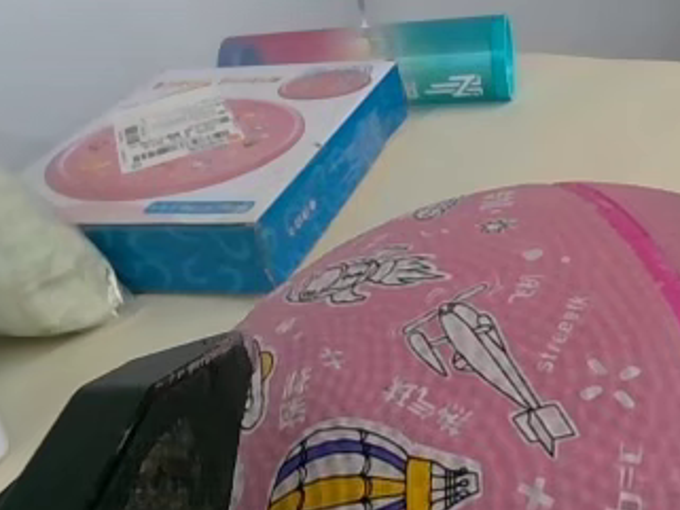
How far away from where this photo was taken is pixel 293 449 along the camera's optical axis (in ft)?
0.31

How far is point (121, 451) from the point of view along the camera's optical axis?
6.9 cm

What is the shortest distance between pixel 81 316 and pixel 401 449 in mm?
367

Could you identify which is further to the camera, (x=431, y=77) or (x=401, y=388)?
(x=431, y=77)

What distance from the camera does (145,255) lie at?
1.487ft

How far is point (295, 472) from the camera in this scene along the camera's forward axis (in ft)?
0.30

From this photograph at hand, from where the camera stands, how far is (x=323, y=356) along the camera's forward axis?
10.4cm

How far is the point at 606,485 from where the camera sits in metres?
0.08

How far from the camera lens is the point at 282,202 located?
440 millimetres

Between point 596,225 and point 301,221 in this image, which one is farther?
point 301,221

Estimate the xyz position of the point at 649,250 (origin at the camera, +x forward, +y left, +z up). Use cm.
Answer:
(10.3, -4.0, 0.1)

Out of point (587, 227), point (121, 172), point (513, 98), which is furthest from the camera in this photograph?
point (513, 98)

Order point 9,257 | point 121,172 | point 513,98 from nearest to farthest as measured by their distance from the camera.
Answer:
point 9,257, point 121,172, point 513,98

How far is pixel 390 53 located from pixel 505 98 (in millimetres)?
95

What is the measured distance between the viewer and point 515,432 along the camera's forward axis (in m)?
0.08

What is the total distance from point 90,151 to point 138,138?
0.03 metres

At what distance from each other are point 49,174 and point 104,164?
3.3 centimetres

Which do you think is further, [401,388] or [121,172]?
[121,172]

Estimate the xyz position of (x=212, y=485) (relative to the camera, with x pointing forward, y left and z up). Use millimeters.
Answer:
(91, 13, -25)

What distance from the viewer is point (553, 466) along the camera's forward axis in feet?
0.26

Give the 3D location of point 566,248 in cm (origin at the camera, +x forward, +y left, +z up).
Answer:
(10.7, -3.0, 0.1)

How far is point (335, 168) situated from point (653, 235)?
0.40m

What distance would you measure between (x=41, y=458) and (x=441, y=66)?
1.922 feet
